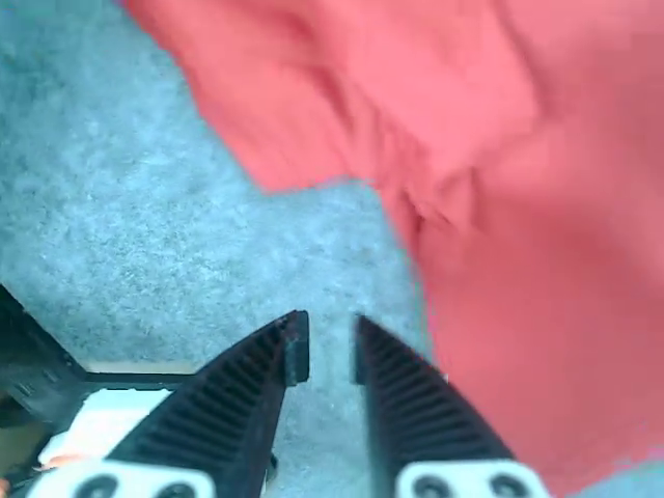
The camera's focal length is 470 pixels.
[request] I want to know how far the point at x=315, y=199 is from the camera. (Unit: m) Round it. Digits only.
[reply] 0.20
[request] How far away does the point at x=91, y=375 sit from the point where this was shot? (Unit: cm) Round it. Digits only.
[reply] 23
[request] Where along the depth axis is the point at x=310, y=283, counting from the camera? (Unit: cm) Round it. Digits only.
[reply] 21
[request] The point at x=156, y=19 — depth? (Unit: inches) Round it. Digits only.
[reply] 6
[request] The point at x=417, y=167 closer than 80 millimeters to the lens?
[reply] no
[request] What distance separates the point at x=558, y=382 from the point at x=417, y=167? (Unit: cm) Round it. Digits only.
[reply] 13
